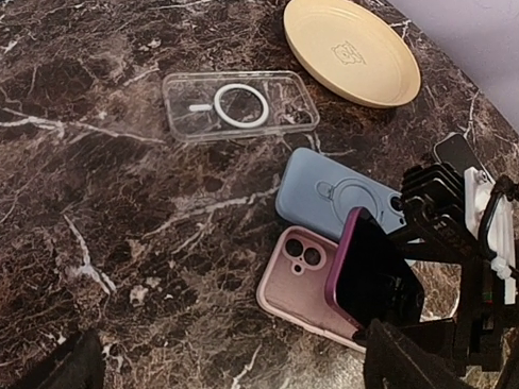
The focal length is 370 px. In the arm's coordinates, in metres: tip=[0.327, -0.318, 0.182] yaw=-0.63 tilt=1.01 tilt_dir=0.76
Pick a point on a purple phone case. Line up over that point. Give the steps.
Purple phone case: pixel (333, 280)
Going straight down, the gripper lands at: (171, 357)
Offset right in the image: about 0.082 m
Offset up in the image: about 0.041 m
Image right, in the arm's axes = (cos(yaw), sin(yaw)) = (cos(-0.63), sin(-0.63)) = (0.808, -0.589)
Image up, in the arm's axes = (-sin(yaw), cos(yaw)) = (0.589, 0.808)
Move = offset right * image right + offset up * image up = 0.082 * (0.808, -0.589) + 0.041 * (0.589, 0.808) = (0.090, -0.015) m
Target = tip + move = (0.327, -0.318) + (0.090, -0.015) = (0.417, -0.333) m
Length of the move = sqrt(0.090^2 + (-0.015)^2) = 0.091 m
Lined up already (within 0.02 m)? 0.091 >= 0.02, so no
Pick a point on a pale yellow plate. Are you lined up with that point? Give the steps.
Pale yellow plate: pixel (347, 48)
Going straight down, the gripper lands at: (171, 357)
Offset right in the image: about 0.205 m
Offset up in the image: about 0.357 m
Image right, in the arm's axes = (cos(yaw), sin(yaw)) = (cos(-0.63), sin(-0.63)) = (0.808, -0.589)
Image up, in the arm's axes = (-sin(yaw), cos(yaw)) = (0.589, 0.808)
Move = offset right * image right + offset up * image up = 0.205 * (0.808, -0.589) + 0.357 * (0.589, 0.808) = (0.376, 0.168) m
Target = tip + move = (0.327, -0.318) + (0.376, 0.168) = (0.703, -0.150) m
Length of the move = sqrt(0.376^2 + 0.168^2) = 0.412 m
Lined up (within 0.02 m)? 0.412 >= 0.02, so no
